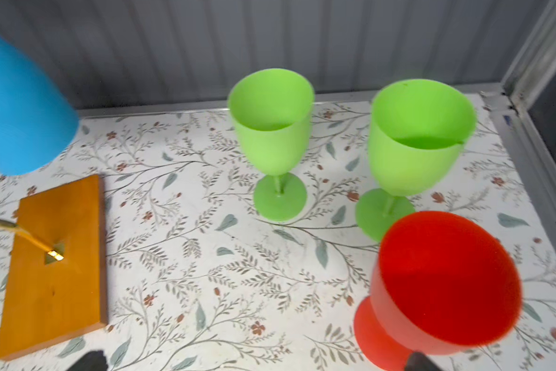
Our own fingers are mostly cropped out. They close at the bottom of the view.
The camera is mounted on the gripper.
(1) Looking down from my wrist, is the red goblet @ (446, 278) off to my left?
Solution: no
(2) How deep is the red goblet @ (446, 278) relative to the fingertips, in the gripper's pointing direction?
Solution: Approx. 13.8cm.
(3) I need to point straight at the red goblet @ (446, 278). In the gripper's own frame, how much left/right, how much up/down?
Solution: 15.2cm right, 8.7cm down.
